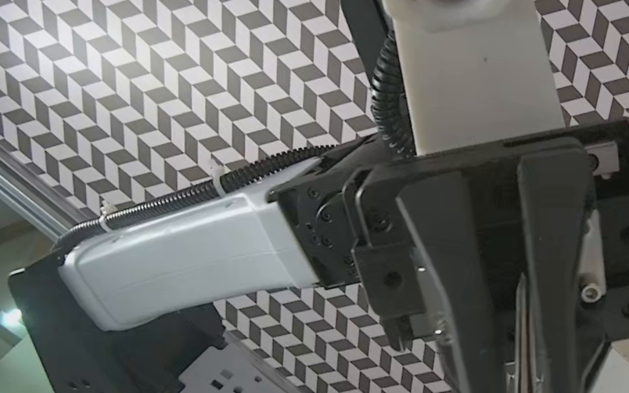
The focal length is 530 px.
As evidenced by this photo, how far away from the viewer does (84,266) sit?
0.392 meters

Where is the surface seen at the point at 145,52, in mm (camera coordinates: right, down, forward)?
(-178, -156, 738)

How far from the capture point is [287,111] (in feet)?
2.263

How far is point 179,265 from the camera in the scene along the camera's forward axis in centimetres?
35.6

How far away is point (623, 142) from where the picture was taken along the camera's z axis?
0.149 metres

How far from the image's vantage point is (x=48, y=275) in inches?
16.22

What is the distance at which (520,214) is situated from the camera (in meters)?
0.126

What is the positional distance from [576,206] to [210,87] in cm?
63.5

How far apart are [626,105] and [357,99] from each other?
1.044 feet

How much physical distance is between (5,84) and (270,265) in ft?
2.050

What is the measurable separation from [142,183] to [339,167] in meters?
0.573

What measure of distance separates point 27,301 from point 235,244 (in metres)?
0.164

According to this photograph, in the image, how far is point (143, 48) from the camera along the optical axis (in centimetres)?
73.9

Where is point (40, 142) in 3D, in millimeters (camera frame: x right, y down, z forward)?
(-318, -59, 839)

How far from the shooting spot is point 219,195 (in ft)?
1.127

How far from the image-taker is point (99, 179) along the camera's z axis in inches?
32.47

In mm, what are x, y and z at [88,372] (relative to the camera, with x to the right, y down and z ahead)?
(-137, 111, 417)

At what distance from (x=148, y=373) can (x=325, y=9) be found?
0.397 metres
